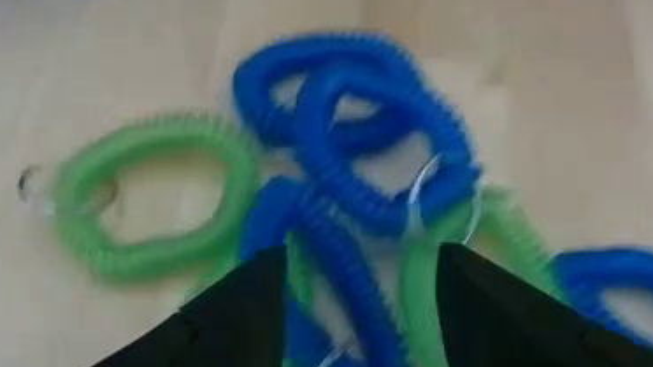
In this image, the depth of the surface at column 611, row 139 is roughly 7in.
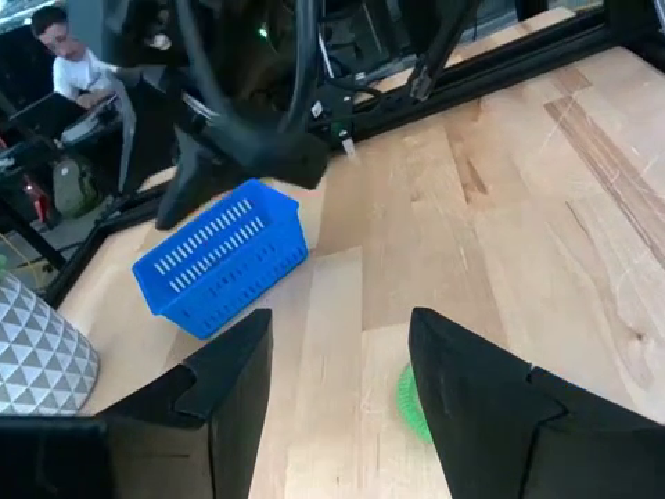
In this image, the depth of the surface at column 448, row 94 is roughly 21in.
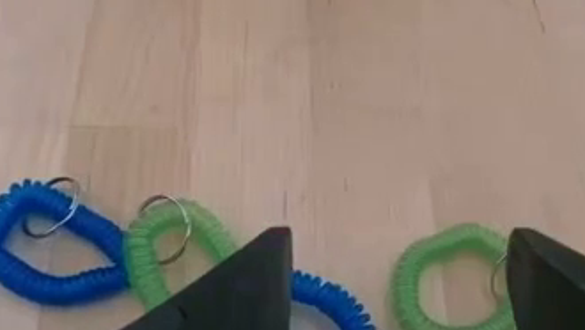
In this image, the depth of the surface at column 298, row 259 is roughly 8in.
